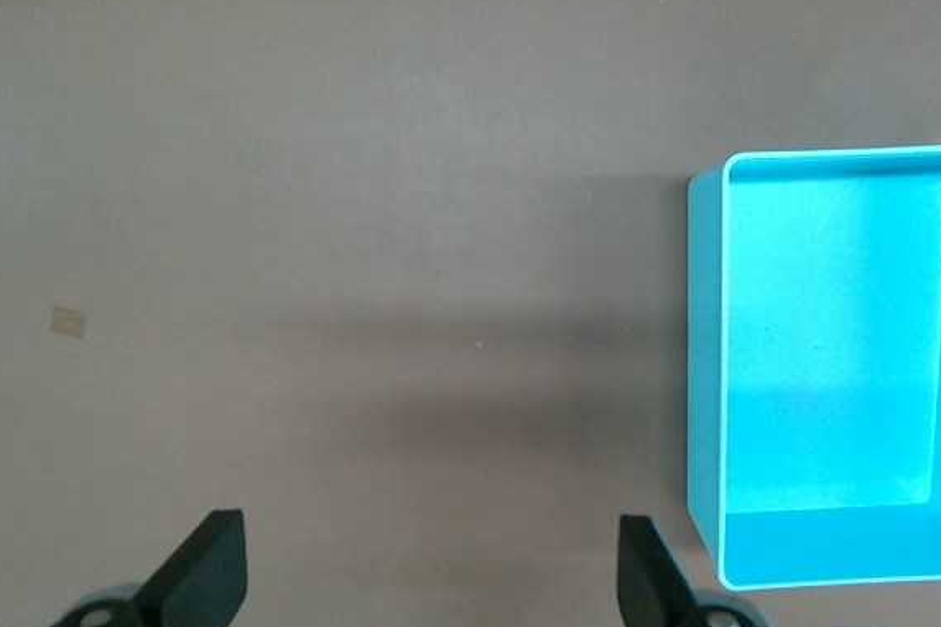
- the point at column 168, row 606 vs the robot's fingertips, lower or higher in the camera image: lower
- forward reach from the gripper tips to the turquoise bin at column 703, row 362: 13.1 inches
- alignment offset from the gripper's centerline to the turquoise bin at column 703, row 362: right by 7.5 inches; down by 1.2 inches
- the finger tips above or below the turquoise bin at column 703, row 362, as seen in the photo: below
